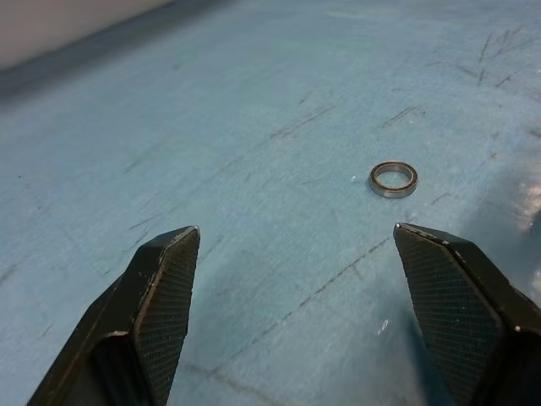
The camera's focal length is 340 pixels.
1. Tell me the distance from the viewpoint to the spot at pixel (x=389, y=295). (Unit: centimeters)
11.6
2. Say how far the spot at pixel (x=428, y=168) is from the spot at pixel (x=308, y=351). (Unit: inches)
3.9
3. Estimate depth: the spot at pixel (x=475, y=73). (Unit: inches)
7.8
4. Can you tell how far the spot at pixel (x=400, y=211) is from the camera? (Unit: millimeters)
139
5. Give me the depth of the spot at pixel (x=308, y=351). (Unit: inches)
4.3
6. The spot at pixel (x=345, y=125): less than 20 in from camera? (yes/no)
yes
